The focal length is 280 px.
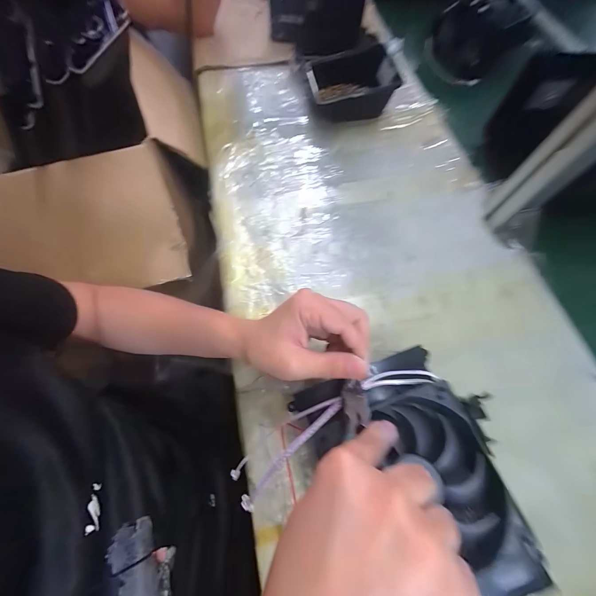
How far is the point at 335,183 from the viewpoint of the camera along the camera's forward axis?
1.425 ft

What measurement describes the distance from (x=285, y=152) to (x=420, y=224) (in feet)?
0.80

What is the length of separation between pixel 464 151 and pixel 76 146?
2.069ft

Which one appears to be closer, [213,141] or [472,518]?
[472,518]

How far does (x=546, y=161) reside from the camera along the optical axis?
1.053 ft

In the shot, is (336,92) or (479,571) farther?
(336,92)

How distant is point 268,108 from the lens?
1.617ft

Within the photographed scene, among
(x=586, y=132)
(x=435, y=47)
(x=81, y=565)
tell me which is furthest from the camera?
(x=435, y=47)

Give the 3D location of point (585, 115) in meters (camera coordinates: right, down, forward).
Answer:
(0.285, -0.181, 0.278)

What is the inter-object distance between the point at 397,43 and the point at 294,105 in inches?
8.58

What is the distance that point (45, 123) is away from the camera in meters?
0.41

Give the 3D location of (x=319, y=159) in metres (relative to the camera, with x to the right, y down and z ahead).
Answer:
(0.036, -0.229, 0.462)

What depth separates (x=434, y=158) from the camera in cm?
45.8

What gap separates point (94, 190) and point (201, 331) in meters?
0.28

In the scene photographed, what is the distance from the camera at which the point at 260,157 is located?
45.3 centimetres

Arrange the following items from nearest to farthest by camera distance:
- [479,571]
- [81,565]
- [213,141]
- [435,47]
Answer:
[81,565] → [479,571] → [213,141] → [435,47]

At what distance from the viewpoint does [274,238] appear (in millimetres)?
394

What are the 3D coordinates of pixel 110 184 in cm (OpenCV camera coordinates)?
(-26.5, -16.0, 39.6)

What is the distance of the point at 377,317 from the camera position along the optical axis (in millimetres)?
349

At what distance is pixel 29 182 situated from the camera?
0.37 meters

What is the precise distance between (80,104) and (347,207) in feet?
1.32

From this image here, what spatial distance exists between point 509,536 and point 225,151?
1.790 ft

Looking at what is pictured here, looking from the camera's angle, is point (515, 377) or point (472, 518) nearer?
point (472, 518)
